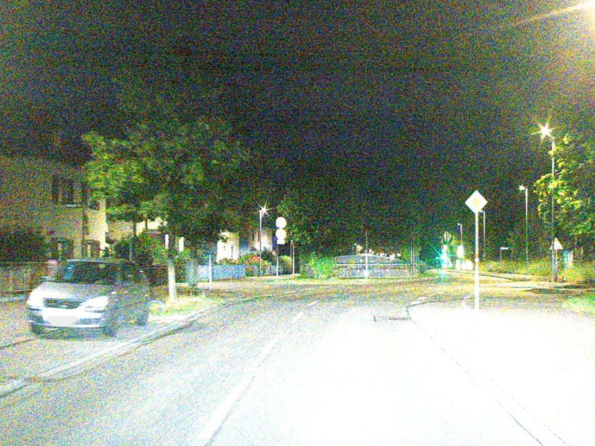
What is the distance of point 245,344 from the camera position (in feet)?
45.8

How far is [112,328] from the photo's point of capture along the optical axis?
649 inches

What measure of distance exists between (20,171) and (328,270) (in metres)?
20.3

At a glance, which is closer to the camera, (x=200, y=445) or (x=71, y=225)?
(x=200, y=445)

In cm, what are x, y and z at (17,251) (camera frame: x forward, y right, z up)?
(3595, -1177, -115)

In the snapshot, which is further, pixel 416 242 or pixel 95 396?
pixel 416 242

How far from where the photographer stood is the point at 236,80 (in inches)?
1361

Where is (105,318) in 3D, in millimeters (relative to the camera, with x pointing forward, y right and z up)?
(16095, -3643, -1736)

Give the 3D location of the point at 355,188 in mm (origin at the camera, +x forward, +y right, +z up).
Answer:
(52055, 3635, 2049)

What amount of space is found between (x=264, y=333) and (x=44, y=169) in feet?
89.2

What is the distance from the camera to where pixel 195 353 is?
42.6ft

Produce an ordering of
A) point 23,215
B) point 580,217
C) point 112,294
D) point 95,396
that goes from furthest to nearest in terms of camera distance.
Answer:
point 580,217, point 23,215, point 112,294, point 95,396

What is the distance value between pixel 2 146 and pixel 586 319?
3069 cm

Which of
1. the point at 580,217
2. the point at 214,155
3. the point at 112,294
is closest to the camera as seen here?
the point at 112,294

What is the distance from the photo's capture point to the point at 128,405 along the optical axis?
8.45 metres

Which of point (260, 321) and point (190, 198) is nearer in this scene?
point (260, 321)

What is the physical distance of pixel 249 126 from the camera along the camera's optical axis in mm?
33239

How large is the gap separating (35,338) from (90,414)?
8.18 metres

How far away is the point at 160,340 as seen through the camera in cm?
1525

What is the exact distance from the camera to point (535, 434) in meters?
6.86

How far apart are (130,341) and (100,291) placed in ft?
4.52

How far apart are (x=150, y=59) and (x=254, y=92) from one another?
8.86 meters

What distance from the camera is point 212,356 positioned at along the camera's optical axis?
12413 mm
